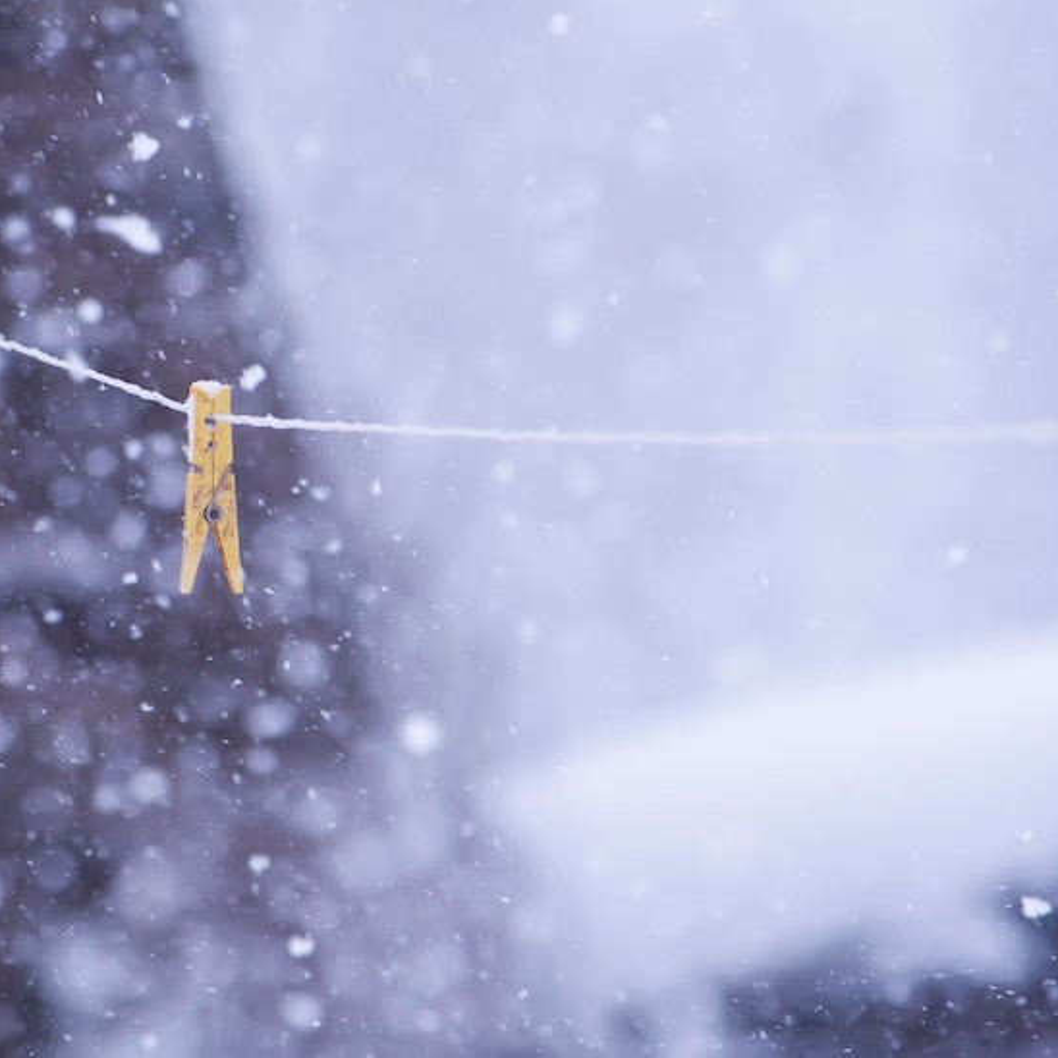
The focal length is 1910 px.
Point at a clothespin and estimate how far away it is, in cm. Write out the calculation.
Location: (209, 485)
Endpoints: (207, 381), (234, 591)
Size in the image = √((234 - 207)² + (591 - 381)²) = 212 px
Actual size ≈ 7.2 cm
Distance from the camera = focal length × actual size / size in the image = 1910 × 7.2 / 212 = 64.9 cm
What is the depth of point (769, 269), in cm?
82.0
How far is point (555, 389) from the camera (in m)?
0.827
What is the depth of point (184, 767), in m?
0.857
